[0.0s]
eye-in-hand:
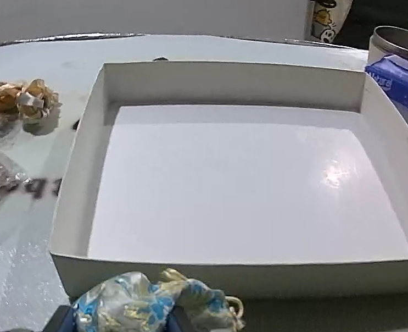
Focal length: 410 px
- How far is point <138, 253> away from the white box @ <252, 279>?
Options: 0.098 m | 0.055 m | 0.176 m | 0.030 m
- 0.098 m
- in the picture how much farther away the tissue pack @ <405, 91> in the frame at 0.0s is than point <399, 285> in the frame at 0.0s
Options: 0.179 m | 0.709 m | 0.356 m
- 0.179 m
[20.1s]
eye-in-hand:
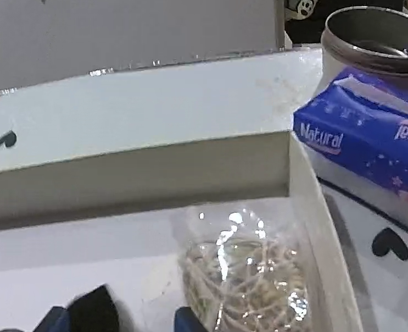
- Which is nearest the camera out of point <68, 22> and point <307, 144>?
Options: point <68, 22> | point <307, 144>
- point <307, 144>
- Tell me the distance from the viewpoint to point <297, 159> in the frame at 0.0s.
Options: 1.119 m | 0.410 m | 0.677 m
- 0.410 m
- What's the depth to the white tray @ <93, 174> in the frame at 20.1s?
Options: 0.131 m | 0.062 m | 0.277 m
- 0.277 m
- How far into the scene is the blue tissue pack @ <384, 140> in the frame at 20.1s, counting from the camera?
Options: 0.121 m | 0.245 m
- 0.245 m
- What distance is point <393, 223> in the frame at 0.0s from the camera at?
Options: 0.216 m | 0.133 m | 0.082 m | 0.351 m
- 0.351 m
